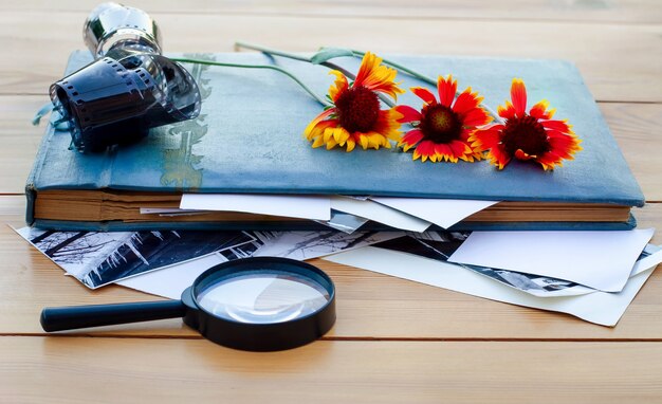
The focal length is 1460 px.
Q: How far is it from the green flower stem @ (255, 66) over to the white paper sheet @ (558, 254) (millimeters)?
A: 232 millimeters
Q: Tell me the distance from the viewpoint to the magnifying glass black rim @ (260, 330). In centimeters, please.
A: 67.2 centimeters
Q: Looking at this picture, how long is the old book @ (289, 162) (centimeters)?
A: 31.0 centimeters
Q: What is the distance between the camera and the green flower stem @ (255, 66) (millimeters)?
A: 878 millimeters
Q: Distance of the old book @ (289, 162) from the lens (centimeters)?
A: 78.3 centimeters
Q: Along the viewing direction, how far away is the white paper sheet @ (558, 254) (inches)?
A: 29.6 inches
